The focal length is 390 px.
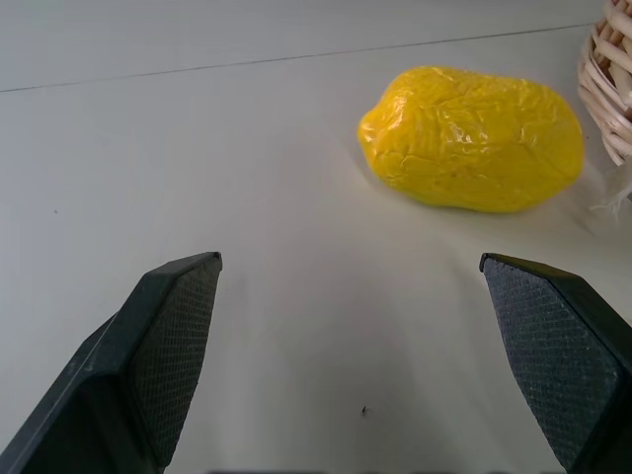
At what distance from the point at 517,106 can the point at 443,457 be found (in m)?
0.11

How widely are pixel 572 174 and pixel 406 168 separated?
0.196ft

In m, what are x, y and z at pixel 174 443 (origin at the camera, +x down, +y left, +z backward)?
(0.038, 0.026, -0.071)

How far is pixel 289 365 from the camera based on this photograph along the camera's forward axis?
11.2cm

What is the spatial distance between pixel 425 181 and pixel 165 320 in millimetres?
107

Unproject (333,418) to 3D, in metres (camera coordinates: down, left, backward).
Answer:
(0.048, -0.005, -0.103)

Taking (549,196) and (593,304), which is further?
(549,196)

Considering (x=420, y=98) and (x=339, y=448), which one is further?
(x=420, y=98)

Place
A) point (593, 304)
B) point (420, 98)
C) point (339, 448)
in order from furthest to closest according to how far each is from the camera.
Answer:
point (420, 98), point (339, 448), point (593, 304)

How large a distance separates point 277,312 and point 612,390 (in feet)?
0.28

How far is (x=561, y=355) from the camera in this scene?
6.9 centimetres

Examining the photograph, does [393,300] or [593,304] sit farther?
[393,300]

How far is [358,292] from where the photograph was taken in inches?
5.19

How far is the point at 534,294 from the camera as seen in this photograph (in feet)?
0.26

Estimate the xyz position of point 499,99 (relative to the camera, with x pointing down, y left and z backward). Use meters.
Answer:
(-0.049, -0.064, -0.135)

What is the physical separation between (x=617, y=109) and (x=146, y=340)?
0.20 meters

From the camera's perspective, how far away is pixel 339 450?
0.320 feet

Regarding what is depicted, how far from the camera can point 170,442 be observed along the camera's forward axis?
7.0cm

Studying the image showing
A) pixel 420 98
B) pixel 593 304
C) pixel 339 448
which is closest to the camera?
pixel 593 304

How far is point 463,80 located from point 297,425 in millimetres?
127

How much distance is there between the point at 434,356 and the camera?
0.377ft

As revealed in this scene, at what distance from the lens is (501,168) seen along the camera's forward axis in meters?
0.14

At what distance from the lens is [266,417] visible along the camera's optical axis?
0.328 ft
